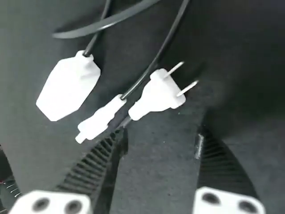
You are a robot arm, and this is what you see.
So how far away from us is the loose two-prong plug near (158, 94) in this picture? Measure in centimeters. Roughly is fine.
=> 12 cm.
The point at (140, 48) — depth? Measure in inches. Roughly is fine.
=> 5 in.
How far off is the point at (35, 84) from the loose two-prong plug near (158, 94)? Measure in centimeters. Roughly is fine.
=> 13 cm.
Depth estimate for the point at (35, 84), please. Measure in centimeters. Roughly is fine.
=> 18 cm.
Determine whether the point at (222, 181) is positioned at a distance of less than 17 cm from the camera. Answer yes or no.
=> Yes.
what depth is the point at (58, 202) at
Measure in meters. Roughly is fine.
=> 0.07 m.
